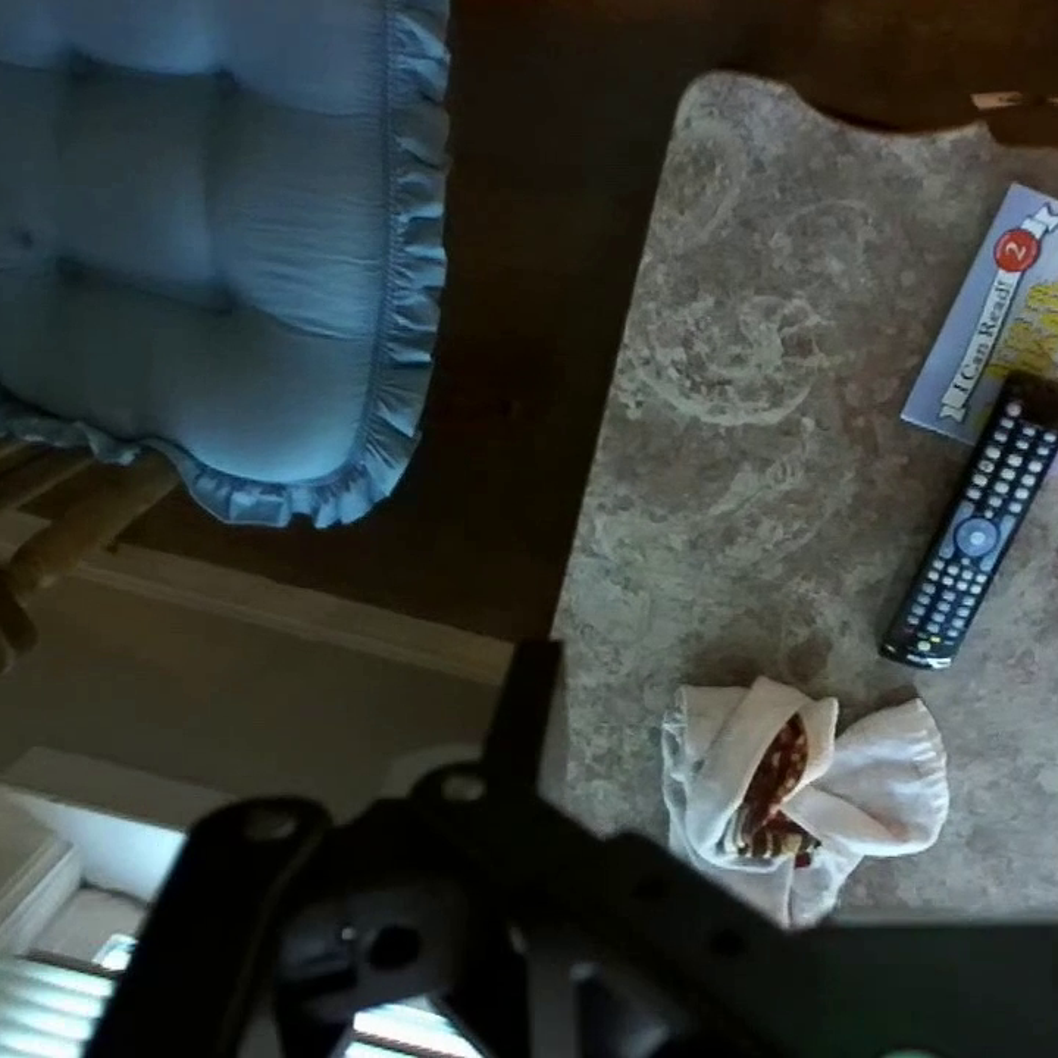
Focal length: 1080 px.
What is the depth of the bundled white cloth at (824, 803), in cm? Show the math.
Physical span ≈ 20.5 cm
Edges: (663, 803), (949, 803)
Span in the image = 949 - 663 = 286 px
Depth = focal length × physical span / span in the image = 1080 × 20.5 / 286 = 77.4 cm
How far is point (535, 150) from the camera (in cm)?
122.5
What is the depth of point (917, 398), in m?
0.677
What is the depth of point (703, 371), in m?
0.690
